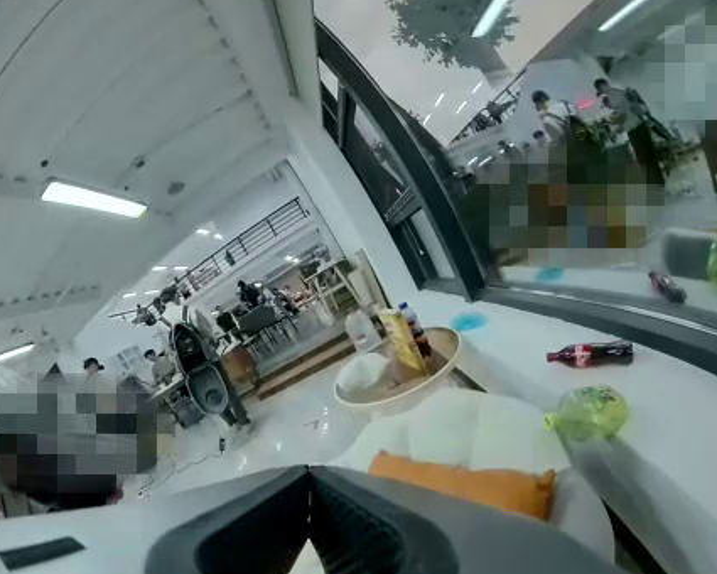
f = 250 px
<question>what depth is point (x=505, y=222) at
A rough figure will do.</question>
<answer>1.1 m</answer>
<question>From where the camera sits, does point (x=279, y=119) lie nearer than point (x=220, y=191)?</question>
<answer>yep</answer>
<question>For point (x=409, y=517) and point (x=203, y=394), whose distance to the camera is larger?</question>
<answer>point (x=203, y=394)</answer>
